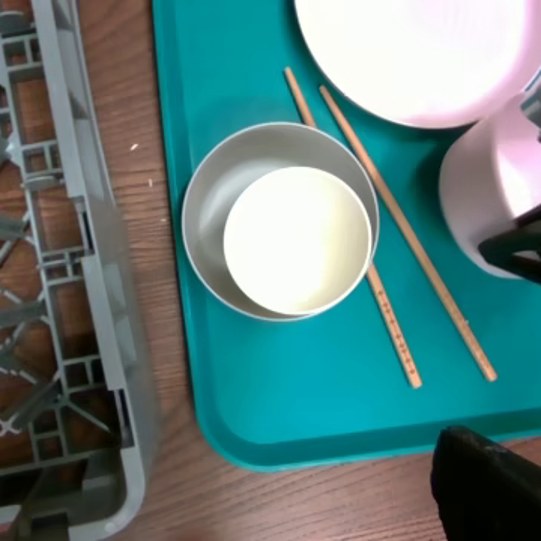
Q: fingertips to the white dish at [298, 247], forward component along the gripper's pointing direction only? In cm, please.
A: about 16.3 cm
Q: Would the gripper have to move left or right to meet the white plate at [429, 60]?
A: right
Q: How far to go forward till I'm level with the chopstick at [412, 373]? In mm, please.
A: about 206 mm
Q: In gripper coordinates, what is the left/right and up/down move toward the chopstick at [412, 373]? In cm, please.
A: right 14.9 cm, down 14.2 cm
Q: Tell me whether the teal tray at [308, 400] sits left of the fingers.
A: no
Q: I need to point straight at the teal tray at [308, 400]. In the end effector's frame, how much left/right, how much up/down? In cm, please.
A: right 7.6 cm, down 15.8 cm
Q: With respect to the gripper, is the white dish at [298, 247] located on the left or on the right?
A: right
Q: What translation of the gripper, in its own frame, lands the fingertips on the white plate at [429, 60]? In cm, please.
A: right 16.2 cm, up 5.6 cm, forward 30.4 cm
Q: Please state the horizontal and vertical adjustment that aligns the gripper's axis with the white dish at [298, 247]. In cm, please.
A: right 5.1 cm, down 2.8 cm
